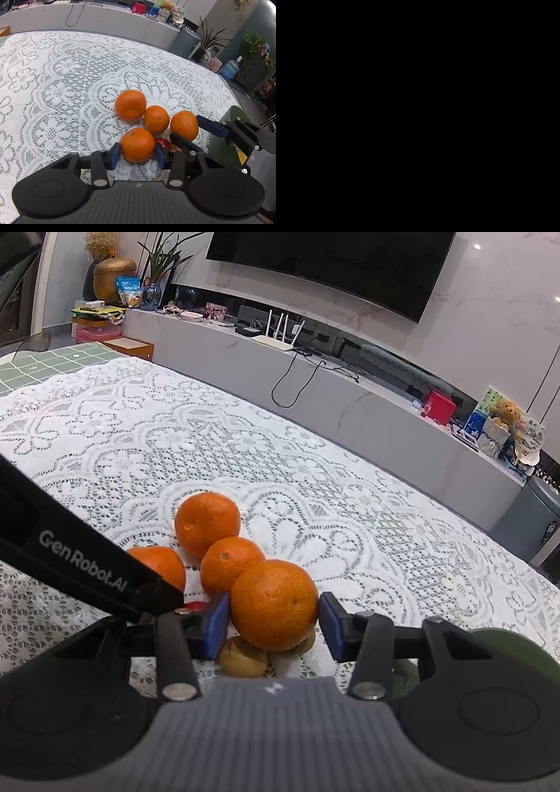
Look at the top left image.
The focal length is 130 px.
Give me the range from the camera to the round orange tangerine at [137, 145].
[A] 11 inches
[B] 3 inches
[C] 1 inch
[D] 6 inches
[D] 6 inches
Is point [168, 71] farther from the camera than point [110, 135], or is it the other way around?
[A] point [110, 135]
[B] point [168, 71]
[B] point [168, 71]
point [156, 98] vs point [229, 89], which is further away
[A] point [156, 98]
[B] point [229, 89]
[B] point [229, 89]
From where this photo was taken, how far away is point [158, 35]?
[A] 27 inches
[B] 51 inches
[B] 51 inches
